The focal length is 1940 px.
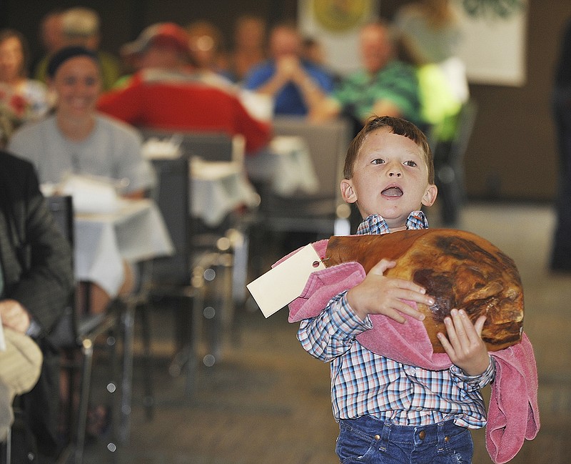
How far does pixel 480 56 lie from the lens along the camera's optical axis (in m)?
23.5

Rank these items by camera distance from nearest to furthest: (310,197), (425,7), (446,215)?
1. (310,197)
2. (446,215)
3. (425,7)

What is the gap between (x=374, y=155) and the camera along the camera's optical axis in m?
3.27

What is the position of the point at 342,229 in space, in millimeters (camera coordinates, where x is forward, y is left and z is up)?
(12461, -365, 14)

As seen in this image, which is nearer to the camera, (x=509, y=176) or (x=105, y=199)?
(x=105, y=199)

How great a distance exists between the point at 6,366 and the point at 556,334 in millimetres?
6452

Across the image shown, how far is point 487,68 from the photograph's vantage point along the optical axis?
77.4ft

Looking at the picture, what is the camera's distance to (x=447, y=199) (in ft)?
61.9

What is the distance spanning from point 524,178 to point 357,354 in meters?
20.8

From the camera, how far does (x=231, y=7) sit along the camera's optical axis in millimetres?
24219

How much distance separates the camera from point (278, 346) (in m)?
9.97

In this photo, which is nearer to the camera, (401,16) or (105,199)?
(105,199)

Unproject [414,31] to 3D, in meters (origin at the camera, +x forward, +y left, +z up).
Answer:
(23.70, -1.58, 2.44)

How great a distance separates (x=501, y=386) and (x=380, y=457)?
0.25 meters

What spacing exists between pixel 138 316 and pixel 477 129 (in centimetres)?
1363

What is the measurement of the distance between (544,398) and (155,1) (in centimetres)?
1667

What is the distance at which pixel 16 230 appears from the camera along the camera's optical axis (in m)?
5.12

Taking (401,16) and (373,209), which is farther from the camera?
(401,16)

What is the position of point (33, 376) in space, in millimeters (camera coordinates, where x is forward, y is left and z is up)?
(4504, 585, -335)

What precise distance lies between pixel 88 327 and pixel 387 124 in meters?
3.07

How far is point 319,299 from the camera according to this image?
3086mm

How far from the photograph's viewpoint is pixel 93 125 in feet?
26.4

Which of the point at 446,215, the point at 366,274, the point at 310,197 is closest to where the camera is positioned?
the point at 366,274
